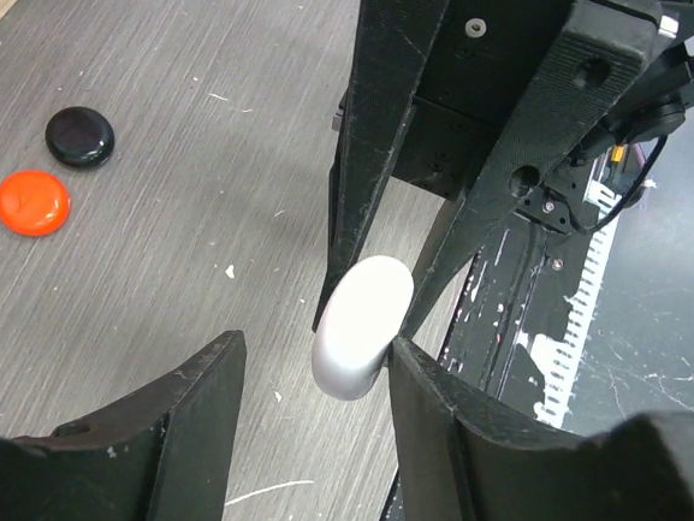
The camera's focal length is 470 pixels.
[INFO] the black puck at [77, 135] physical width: 0.05 meters.
